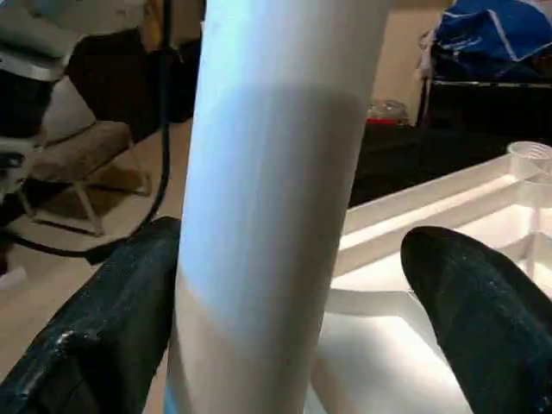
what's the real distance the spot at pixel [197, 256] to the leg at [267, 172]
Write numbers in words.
two centimetres

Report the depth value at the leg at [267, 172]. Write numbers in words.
six centimetres

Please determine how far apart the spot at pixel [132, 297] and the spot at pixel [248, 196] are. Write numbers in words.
three centimetres

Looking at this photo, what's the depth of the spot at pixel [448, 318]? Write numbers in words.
eight centimetres

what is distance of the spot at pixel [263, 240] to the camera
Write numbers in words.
seven centimetres

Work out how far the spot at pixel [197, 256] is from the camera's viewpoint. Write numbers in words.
seven centimetres

